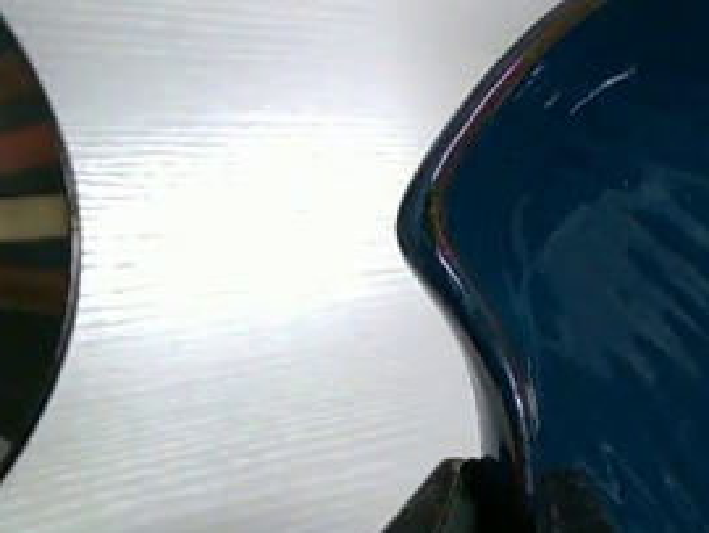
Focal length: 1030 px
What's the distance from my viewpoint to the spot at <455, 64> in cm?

39cm

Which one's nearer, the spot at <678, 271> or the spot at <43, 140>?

The spot at <678, 271>

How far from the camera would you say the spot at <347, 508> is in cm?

33cm

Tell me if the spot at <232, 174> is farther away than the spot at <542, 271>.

Yep

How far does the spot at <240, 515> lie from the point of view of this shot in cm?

31cm

